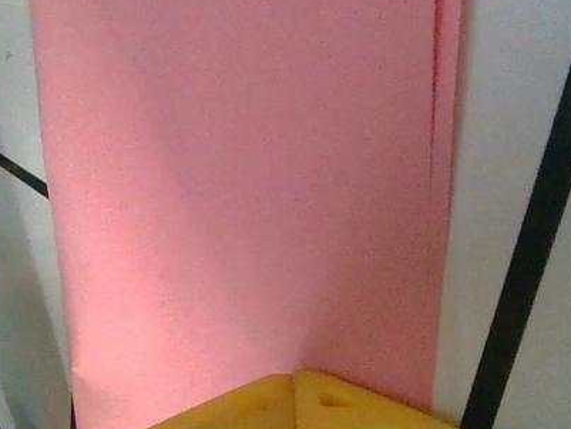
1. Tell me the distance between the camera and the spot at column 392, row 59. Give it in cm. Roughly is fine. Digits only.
7
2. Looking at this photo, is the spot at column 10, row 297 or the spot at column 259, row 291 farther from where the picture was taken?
spot at column 10, row 297
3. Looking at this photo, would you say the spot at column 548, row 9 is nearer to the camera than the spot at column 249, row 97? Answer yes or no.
Yes
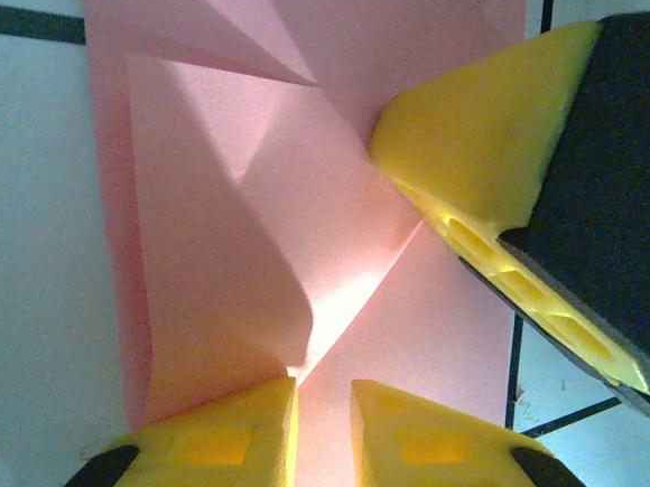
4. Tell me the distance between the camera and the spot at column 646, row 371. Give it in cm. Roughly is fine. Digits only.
6
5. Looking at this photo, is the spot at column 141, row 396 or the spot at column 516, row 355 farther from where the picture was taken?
spot at column 516, row 355
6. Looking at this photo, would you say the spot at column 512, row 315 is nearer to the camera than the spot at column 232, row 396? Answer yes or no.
No
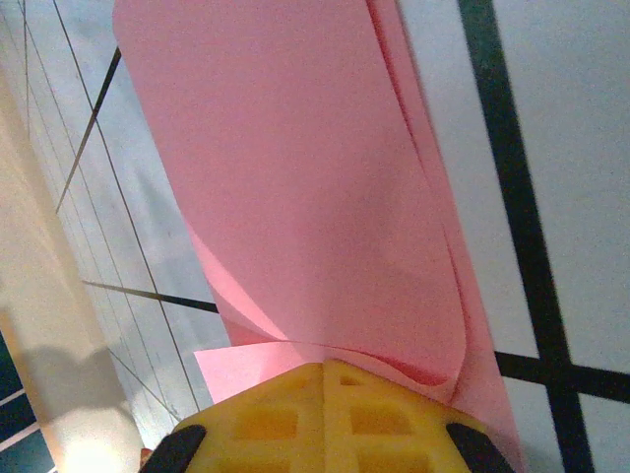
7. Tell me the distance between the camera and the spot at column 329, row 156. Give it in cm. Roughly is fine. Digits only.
7
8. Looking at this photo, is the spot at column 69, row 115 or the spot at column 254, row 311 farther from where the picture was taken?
spot at column 69, row 115
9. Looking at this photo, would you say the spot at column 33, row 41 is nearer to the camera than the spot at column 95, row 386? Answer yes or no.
Yes
